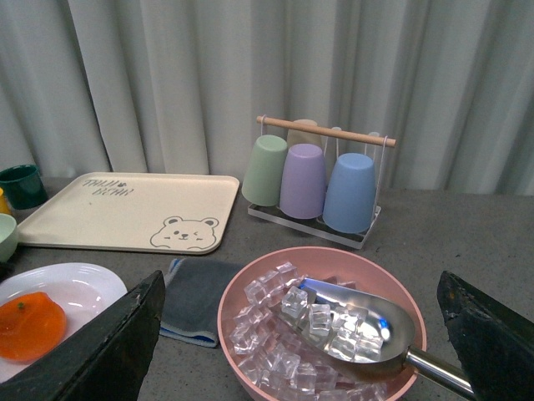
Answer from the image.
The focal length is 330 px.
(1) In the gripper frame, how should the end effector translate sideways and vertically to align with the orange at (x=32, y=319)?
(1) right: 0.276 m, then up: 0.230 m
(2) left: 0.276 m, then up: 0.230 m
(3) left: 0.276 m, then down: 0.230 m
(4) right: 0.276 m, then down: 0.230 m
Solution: (3)
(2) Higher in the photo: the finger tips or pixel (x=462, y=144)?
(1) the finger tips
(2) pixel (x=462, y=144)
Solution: (2)
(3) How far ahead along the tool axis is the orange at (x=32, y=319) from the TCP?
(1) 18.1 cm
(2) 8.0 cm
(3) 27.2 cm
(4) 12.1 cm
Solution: (1)
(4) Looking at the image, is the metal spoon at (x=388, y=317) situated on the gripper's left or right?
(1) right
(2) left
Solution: (1)
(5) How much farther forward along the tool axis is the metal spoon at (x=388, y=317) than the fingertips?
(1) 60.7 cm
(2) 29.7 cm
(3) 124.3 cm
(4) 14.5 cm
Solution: (4)
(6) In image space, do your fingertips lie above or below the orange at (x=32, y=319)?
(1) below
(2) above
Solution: (2)
